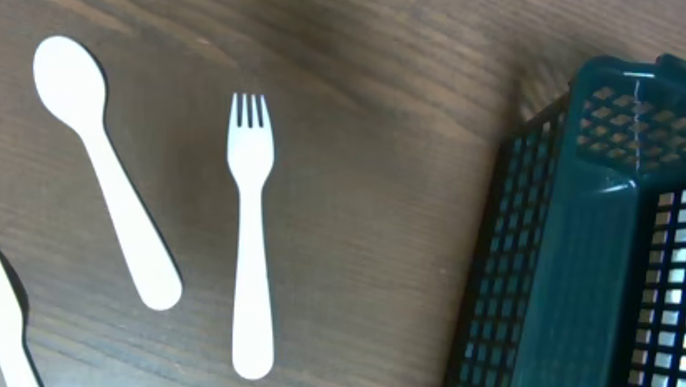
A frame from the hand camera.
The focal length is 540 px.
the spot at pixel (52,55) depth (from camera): 286 millimeters.
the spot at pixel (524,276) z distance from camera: 270 millimeters.
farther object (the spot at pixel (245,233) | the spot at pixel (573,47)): The spot at pixel (573,47).
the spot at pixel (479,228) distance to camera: 338 millimeters.
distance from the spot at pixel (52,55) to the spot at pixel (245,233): 143 millimeters.
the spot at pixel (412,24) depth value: 351 millimeters.
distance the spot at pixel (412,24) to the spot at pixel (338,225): 137 millimeters.
